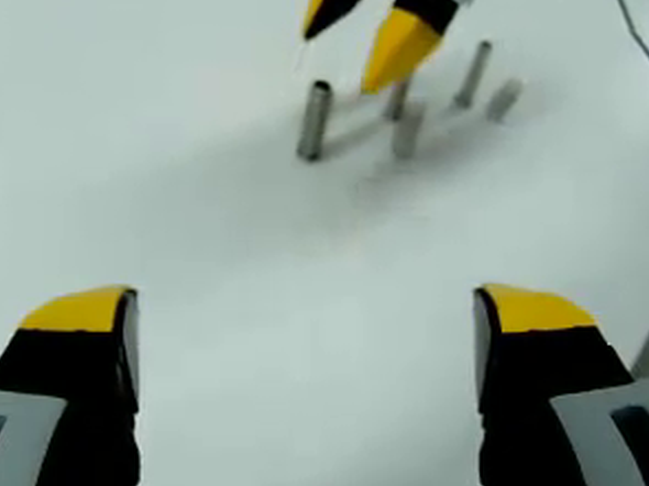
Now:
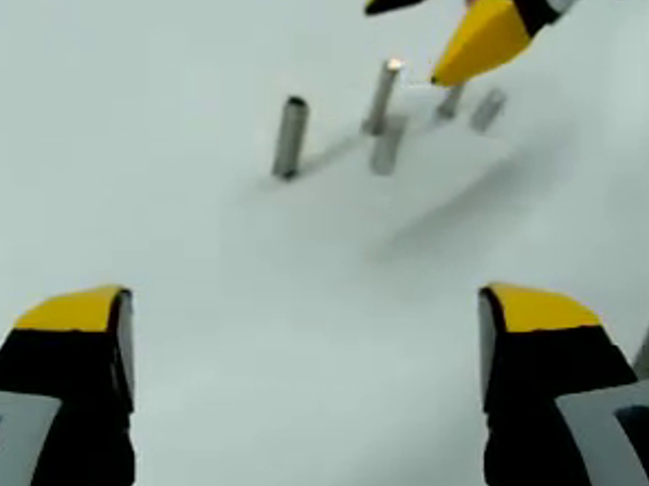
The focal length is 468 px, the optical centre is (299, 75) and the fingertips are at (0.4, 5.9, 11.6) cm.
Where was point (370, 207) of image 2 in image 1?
[389, 191]
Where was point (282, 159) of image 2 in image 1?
[307, 141]
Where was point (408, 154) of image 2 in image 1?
[426, 140]
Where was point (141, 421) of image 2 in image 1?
[144, 421]
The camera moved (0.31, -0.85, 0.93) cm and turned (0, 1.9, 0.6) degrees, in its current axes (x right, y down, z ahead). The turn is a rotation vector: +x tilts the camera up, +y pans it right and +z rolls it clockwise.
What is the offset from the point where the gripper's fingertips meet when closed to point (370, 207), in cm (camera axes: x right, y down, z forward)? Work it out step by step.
In image 1: (389, 191)
Lens distortion: small
Without the rotation = (389, 191) rotated by (0, -1.9, -0.6) degrees = (374, 189)
Shift in y = 189 − 207 = -18 px
Pixels from centre = 189 − 75 = 114 px
Depth = (focal length × move down − pixels from centre × move ahead) / shift = (468 × (-0.85) − 114 × 0.93) / (-18) = (-397.8 − 106.02) / (-18) = -503.82 / (-18) = 28.0 cm
Right of the camera ≈ 4.4 cm
Down from the camera ≈ 8.2 cm
From the fingertips = (right, down, depth) − fingertips = (4.4, 8.2, 28.0) − (0.4, 5.9, 11.6) = (4.0, 2.3, 16.4) cm
Between the fingers? no
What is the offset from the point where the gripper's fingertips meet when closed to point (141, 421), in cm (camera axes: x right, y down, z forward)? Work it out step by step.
In image 1: (144, 421)
Lens distortion: too large to triangulate
Estimated depth ≈ 15.2 cm
Right of the camera ≈ -6.8 cm
Down from the camera ≈ 14.9 cm
From the fingertips = (right, down, depth) − fingertips = (-6.8, 14.9, 15.2) − (0.4, 5.9, 11.6) = (-7.2, 9.0, 3.6) cm
Between the fingers? no
